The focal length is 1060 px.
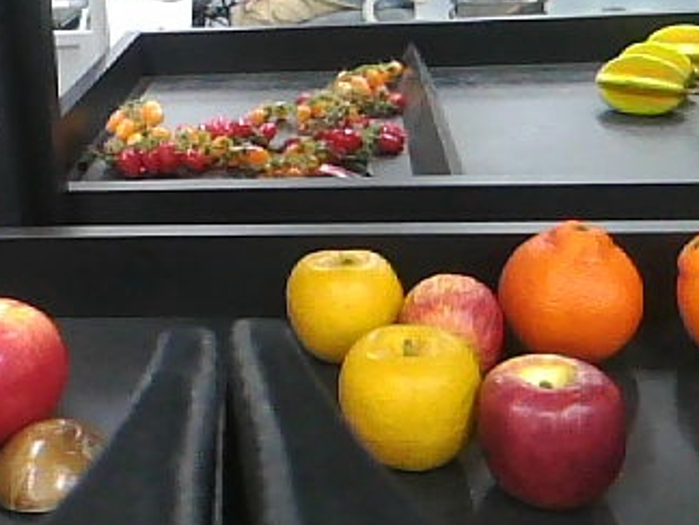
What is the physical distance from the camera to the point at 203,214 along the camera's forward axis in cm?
91.8

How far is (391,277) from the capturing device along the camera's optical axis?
0.762m

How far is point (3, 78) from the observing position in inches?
31.46

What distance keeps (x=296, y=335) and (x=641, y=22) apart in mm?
976

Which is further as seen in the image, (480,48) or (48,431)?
(480,48)

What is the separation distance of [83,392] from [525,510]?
302 millimetres

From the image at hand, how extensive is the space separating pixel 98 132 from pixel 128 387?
598 millimetres

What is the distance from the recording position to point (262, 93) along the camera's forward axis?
4.832 ft

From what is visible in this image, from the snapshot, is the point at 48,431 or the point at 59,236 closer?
the point at 48,431

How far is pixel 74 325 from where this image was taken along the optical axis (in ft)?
2.730

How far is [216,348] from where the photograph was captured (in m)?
0.112

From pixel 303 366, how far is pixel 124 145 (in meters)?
1.114

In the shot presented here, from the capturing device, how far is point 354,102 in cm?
135.0

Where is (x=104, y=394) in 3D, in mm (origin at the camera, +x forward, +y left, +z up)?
(736, 168, -91)

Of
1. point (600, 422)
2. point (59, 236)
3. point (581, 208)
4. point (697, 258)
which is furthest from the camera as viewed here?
point (581, 208)

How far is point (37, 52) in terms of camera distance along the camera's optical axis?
0.826 m

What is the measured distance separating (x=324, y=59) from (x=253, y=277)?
0.803 meters

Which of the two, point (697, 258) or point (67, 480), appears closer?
point (67, 480)

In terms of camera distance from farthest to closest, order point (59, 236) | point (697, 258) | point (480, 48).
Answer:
1. point (480, 48)
2. point (59, 236)
3. point (697, 258)

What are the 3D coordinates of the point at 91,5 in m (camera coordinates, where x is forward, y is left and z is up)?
(1.457, 0.363, 0.362)

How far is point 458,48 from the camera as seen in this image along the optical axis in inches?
61.79

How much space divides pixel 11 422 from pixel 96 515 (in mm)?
591

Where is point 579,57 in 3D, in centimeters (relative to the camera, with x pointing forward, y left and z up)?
(157.6, -33.2, 29.8)
